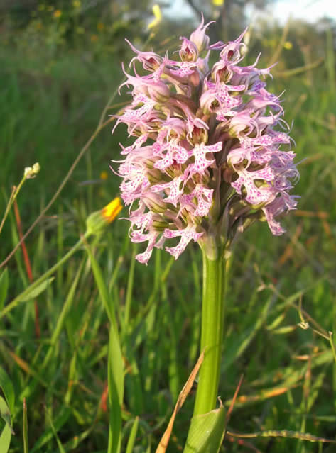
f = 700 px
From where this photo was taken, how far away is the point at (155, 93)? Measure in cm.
The point at (155, 93) appears at a camera distance of 18.8cm.
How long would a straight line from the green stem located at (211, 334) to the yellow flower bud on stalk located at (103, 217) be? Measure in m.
The distance of the green stem located at (211, 334) from the yellow flower bud on stalk located at (103, 217) is about 0.061m.
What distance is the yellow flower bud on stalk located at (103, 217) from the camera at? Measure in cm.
Measured from the camera, the yellow flower bud on stalk located at (103, 217) is 23.1cm away.
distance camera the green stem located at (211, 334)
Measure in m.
The distance between the lens and the green stem located at (211, 334) is 0.193m.
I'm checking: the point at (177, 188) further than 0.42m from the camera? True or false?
false
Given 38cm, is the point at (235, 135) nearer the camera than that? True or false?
true
